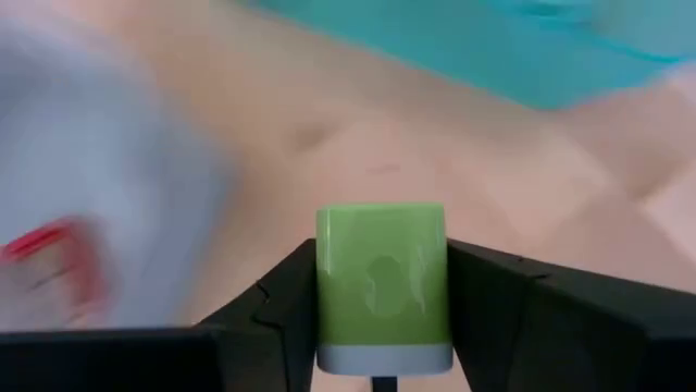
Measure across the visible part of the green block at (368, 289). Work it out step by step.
Physical size ≈ 3.0 cm
Opposite edges: (318, 290), (447, 289)
Size in pixels = √((447 - 318)² + (290 - 289)²) = 129 px
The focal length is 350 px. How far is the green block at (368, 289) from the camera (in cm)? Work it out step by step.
Depth = focal length × physical size / size in pixels = 350 × 3.0 / 129 = 8.1 cm
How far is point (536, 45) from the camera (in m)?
0.163
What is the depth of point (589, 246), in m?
0.153
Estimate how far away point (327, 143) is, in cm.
17.0
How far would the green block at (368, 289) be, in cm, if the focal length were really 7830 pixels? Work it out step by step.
Depth = focal length × physical size / size in pixels = 7830 × 3.0 / 129 = 182.1 cm
